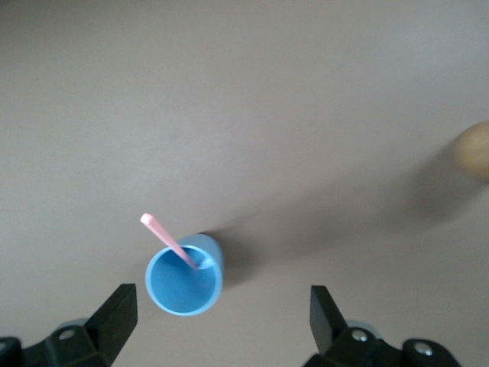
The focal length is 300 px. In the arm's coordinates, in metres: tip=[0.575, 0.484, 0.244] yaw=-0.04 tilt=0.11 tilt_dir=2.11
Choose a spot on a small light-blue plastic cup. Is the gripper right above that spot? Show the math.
Small light-blue plastic cup: pixel (180, 290)
Going straight down, the gripper lands at: (247, 222)
Offset right in the image ≈ -0.079 m
Offset up in the image ≈ -0.073 m
Image right, in the arm's axes = (cos(yaw), sin(yaw)) = (cos(-0.04), sin(-0.04)) = (0.999, -0.040)
Image up, in the arm's axes = (-sin(yaw), cos(yaw)) = (0.040, 0.999)
Move = offset right × image right + offset up × image up = -0.079 × (0.999, -0.040) + (-0.073) × (0.040, 0.999) = (-0.082, -0.070) m
New position = tip + move = (0.575, 0.484) + (-0.082, -0.070) = (0.493, 0.414) m
Length of the move = √((-0.082)² + (-0.070)²) = 0.108 m
Lined up (within 0.02 m)? 0.108 ≥ 0.02, so no
